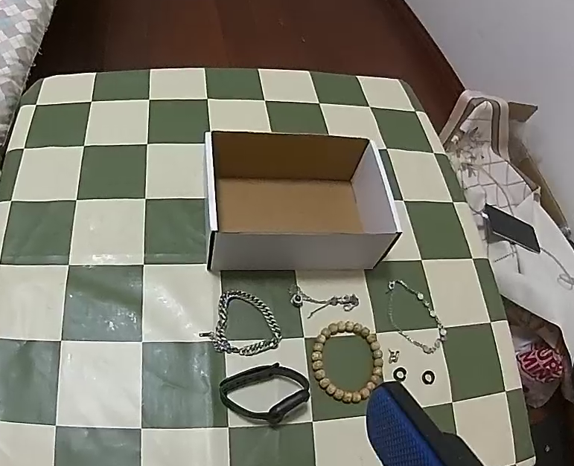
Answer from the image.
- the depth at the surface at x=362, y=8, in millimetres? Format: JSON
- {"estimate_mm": 1650}
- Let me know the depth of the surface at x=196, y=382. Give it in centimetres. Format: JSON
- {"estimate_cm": 37.3}
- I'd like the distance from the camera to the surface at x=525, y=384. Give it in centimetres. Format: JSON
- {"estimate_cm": 81.0}
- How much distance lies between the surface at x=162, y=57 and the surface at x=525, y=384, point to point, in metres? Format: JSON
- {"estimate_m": 1.267}
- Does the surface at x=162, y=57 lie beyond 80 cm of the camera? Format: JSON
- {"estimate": true}
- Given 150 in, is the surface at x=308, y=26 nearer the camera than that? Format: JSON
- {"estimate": true}
